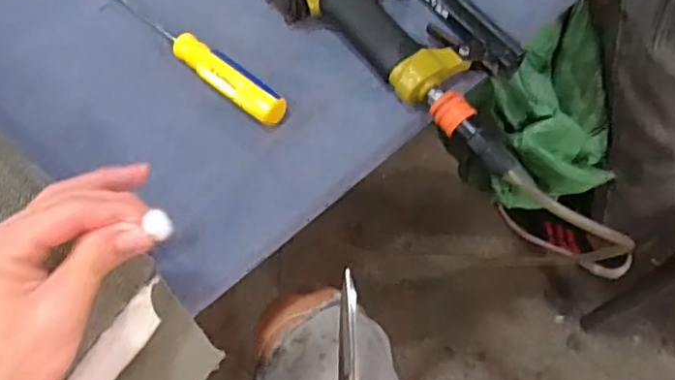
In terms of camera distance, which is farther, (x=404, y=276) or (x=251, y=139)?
(x=404, y=276)

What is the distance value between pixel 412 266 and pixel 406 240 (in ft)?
0.205

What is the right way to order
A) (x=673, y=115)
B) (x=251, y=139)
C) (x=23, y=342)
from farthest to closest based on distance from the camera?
(x=673, y=115), (x=251, y=139), (x=23, y=342)

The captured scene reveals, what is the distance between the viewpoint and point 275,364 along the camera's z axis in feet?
1.786

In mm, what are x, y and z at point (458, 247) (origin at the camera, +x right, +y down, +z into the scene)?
(244, 114, 1285)

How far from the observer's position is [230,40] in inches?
21.44

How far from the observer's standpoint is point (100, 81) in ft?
1.731

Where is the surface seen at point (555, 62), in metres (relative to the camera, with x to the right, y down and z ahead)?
(0.259, -0.152, 0.740)

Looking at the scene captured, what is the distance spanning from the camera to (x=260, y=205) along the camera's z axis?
47.5 cm

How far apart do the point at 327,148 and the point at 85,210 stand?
0.212 m

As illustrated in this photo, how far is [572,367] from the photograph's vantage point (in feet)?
3.919

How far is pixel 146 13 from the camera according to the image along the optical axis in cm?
56.2

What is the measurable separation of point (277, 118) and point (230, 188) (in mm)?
66

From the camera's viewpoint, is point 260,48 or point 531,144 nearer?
point 260,48

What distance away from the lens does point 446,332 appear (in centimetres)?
122.8

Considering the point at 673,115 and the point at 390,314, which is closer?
the point at 673,115

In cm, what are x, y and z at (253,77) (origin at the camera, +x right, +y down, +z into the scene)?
(-6.8, -9.1, 50.1)

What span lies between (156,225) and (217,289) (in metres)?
0.143

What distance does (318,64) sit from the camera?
530mm

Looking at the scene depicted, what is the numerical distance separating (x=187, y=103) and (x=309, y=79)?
0.338 ft

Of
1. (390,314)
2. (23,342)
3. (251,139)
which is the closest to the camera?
(23,342)

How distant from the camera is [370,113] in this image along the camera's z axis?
20.06 inches

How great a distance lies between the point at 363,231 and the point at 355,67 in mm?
817
